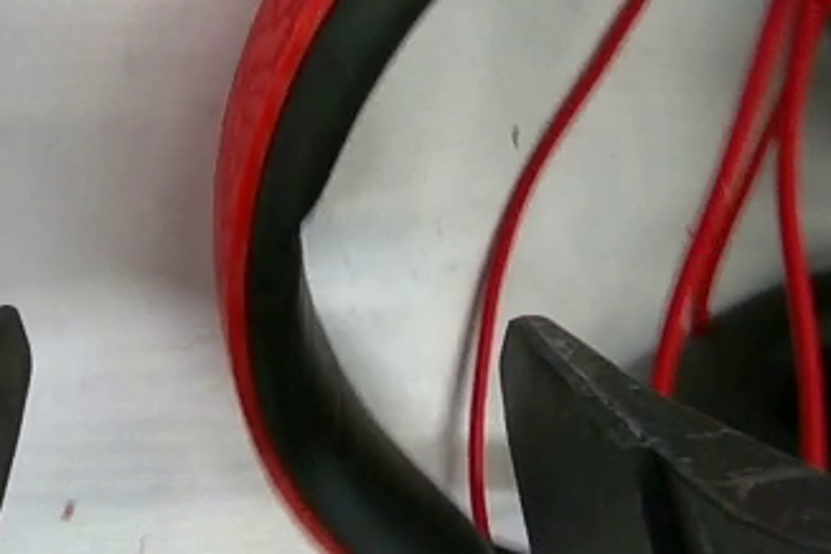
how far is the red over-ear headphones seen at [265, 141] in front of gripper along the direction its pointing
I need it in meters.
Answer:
about 0.008 m
